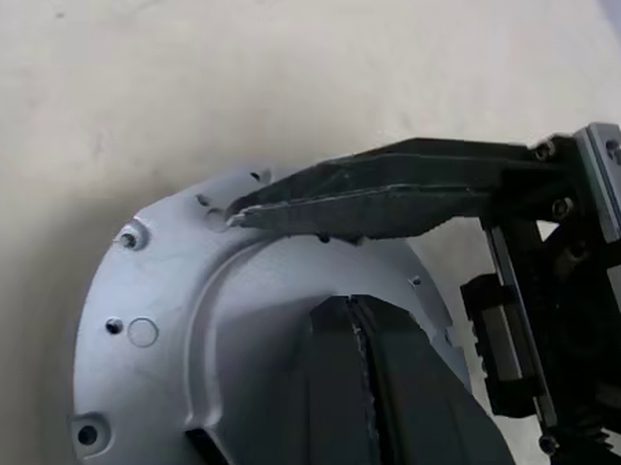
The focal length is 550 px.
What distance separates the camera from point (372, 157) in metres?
0.11

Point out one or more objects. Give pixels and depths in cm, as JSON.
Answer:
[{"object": "round silver-grey lid", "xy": [156, 303], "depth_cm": 9.7}]

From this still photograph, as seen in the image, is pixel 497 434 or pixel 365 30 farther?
pixel 365 30

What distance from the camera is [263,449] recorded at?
0.206ft

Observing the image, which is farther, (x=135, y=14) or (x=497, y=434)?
(x=135, y=14)

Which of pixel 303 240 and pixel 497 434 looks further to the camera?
pixel 303 240

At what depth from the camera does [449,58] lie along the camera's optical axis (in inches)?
10.54

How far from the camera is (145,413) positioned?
88 mm

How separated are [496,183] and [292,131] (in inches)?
3.15

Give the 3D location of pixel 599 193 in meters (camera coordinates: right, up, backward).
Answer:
(0.060, 0.008, -0.116)

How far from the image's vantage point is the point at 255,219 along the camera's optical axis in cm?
10.7

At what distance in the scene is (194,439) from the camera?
90 millimetres

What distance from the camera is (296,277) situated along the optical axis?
0.11 meters

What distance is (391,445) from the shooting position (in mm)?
62

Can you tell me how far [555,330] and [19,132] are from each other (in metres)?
0.13

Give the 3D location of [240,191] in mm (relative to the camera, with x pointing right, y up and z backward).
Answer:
(-15, 9, -117)

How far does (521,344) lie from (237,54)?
0.400 ft
